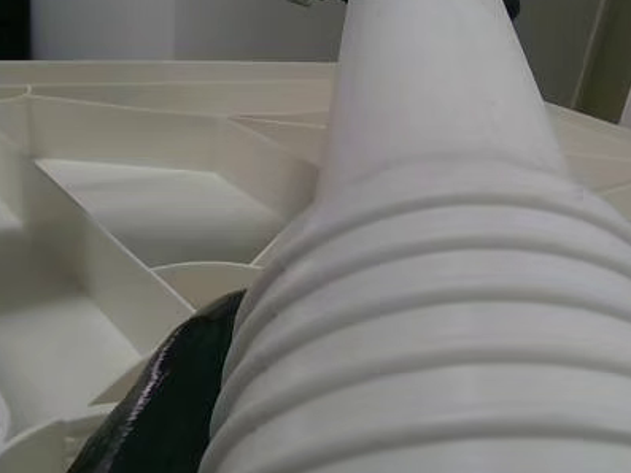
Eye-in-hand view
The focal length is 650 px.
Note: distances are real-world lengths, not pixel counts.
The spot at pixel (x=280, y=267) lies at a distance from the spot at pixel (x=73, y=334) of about 17.6 centimetres.
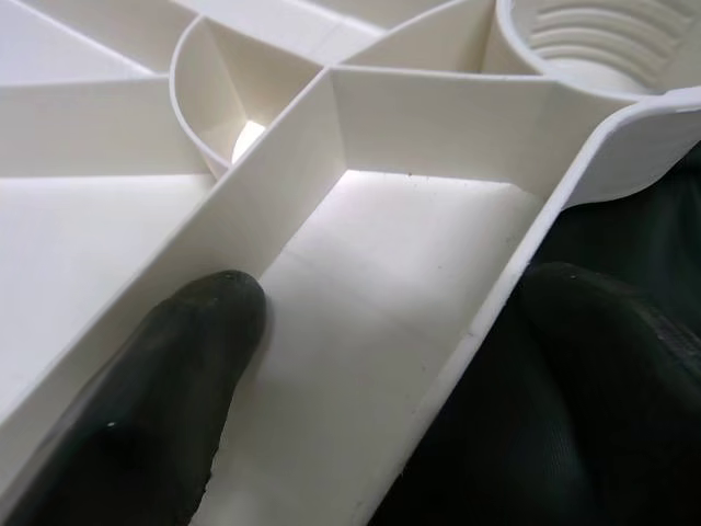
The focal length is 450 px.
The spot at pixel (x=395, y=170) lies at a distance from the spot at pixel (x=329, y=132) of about 2.2 centimetres.
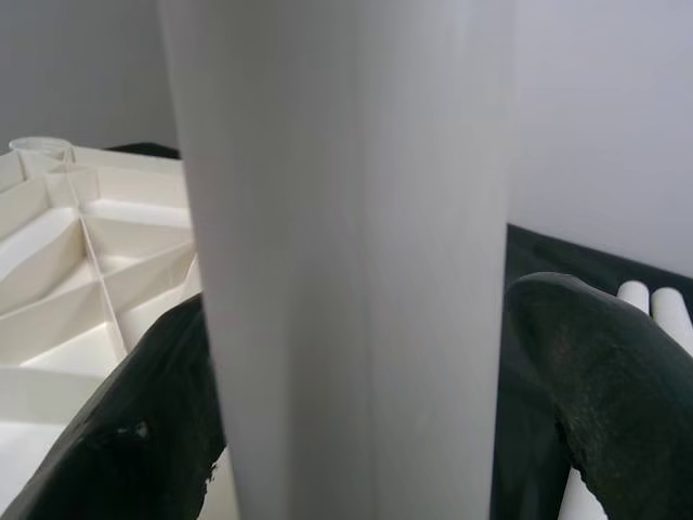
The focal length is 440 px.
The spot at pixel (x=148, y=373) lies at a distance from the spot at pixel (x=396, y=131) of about 5.0 centimetres.
